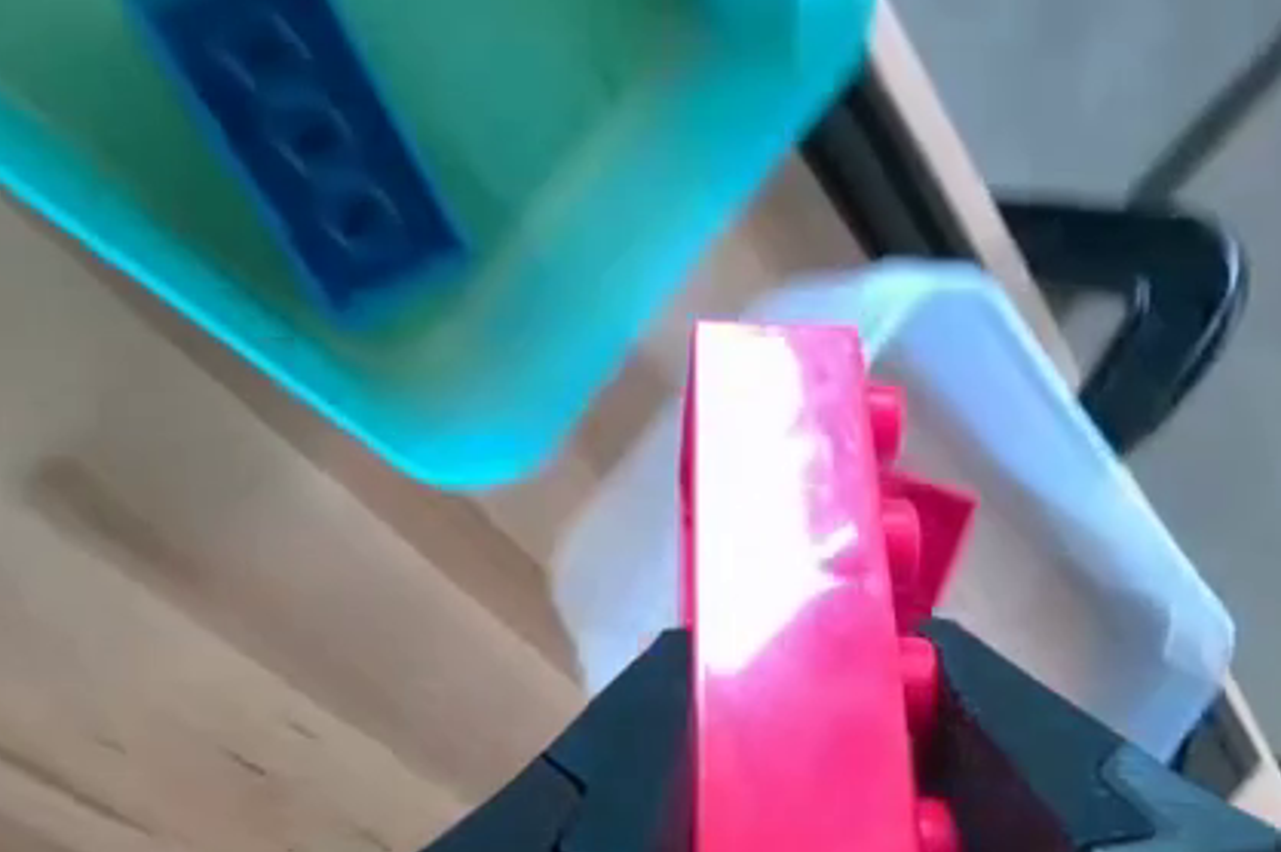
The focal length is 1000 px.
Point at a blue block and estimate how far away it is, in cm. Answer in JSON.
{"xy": [252, 41], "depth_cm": 18.0}
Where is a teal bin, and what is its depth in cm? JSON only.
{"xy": [608, 78], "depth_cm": 23.2}
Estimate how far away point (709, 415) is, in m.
0.106
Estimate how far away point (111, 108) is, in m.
0.190
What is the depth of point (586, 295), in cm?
20.4
